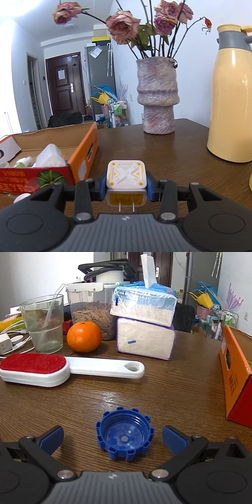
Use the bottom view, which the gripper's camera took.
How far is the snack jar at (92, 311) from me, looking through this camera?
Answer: Roughly 31.0 cm.
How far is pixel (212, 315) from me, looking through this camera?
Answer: Roughly 180.4 cm.
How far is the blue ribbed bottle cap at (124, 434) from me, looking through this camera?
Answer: Roughly 15.6 cm.
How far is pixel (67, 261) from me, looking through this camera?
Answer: Roughly 197.8 cm.
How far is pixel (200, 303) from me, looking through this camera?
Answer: Roughly 211.5 cm.
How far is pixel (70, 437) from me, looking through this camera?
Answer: Roughly 15.5 cm.
